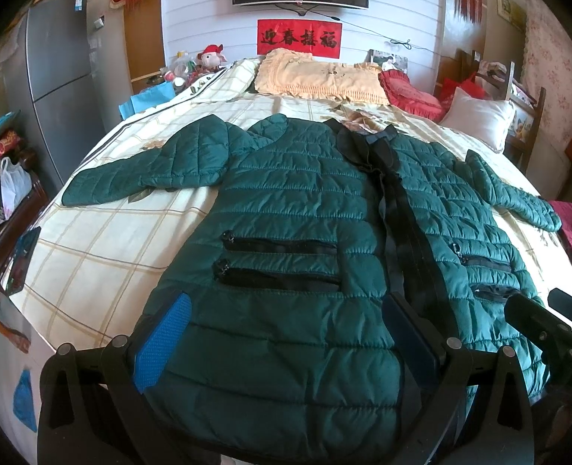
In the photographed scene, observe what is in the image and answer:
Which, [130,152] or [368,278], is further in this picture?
[130,152]

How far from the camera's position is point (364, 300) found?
0.534ft

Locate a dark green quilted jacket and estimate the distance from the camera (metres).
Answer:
[289, 212], 0.248 metres

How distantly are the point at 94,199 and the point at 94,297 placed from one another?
0.211m

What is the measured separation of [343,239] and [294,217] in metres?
0.059

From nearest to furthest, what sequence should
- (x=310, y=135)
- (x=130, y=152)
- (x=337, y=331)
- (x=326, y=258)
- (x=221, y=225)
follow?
1. (x=337, y=331)
2. (x=326, y=258)
3. (x=221, y=225)
4. (x=310, y=135)
5. (x=130, y=152)

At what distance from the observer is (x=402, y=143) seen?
0.405 meters

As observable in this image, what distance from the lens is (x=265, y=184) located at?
283 millimetres

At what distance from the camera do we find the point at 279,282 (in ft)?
0.602

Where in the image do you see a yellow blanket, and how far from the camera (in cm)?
[319,77], 90.1 cm

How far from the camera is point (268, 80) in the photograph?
0.908 meters

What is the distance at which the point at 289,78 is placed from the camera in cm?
90.4

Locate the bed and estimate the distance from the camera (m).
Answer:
(96,249), 0.241 m

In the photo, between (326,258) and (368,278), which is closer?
(368,278)

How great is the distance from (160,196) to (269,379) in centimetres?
30.7

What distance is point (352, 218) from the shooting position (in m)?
0.237

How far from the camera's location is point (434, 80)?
0.967 metres

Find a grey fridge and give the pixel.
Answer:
[58,85]

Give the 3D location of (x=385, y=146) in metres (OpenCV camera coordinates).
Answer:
(0.188, -0.162, 0.382)

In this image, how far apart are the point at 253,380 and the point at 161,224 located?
0.768 ft

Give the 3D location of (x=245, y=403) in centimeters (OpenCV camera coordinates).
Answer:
(-2.6, 10.9, 11.5)
